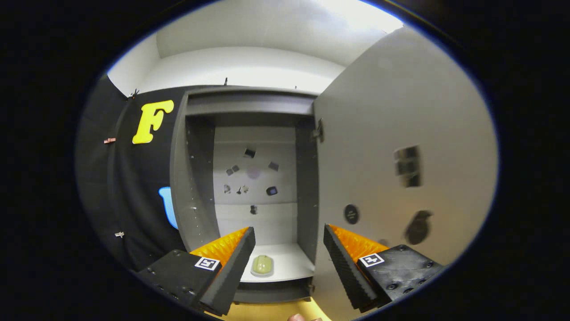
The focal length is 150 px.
Q: In the actual world, pixel <255, 266> is how far from the grey cabinet seen at <196, 178>?
a. 76.2 cm
b. 293.6 cm
c. 38.8 cm
d. 149.5 cm
A: c
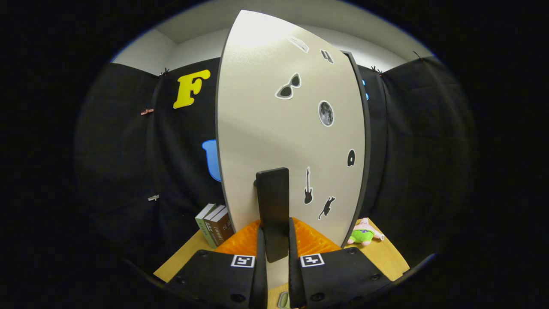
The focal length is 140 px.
Q: In the actual world, pixel <327, 257> is how far from pixel <166, 170>?
a. 184.2 cm
b. 100.4 cm
A: b
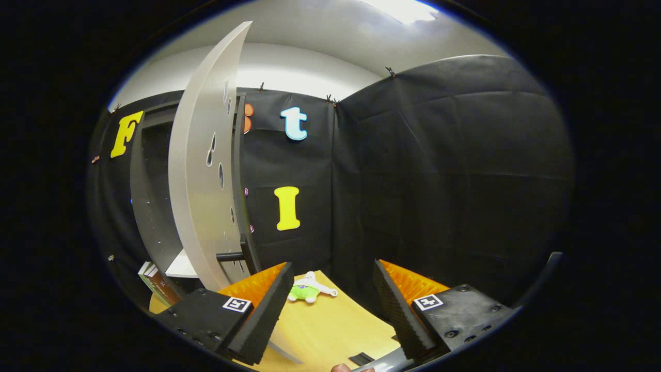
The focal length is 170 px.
Q: In the actual world, pixel <308, 274> is how far from pixel <450, 120>?
a. 112.2 cm
b. 216.8 cm
c. 58.1 cm
A: a
